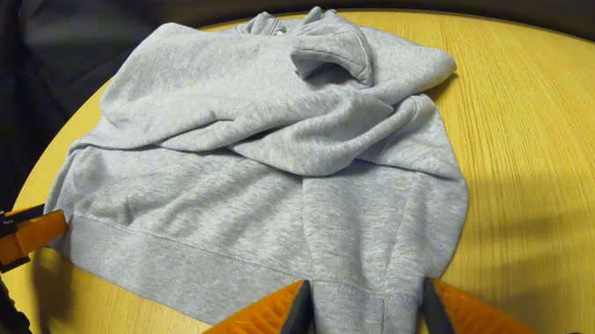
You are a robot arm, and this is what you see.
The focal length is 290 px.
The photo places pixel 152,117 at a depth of 27.9 cm.
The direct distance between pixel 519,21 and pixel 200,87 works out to 55.2 cm.
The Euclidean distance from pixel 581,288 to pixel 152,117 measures 41.0 cm.
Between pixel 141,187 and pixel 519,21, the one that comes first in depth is pixel 141,187.
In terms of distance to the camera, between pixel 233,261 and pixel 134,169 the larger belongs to pixel 134,169.
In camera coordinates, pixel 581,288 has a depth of 9.1 cm.
